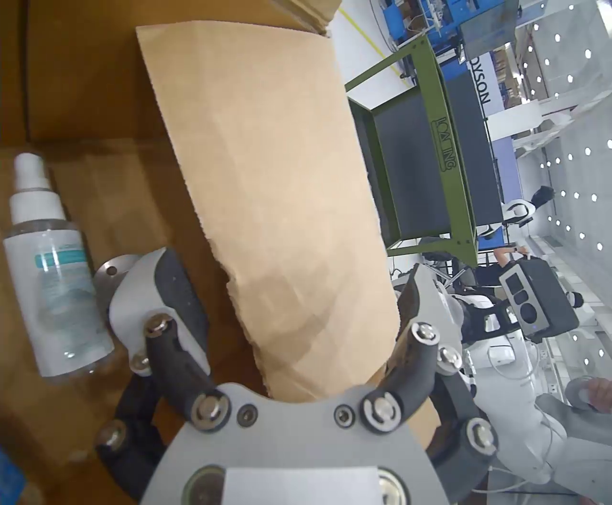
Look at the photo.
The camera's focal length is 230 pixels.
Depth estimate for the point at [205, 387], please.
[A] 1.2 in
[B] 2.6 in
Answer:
B
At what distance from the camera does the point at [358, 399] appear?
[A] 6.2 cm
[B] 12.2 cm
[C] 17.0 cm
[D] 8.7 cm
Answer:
A
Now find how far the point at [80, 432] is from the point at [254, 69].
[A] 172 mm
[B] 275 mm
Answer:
B
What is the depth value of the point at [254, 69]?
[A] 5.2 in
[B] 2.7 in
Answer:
A
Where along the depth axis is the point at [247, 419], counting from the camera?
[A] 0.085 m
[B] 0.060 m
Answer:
B
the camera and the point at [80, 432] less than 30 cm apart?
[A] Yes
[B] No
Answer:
A
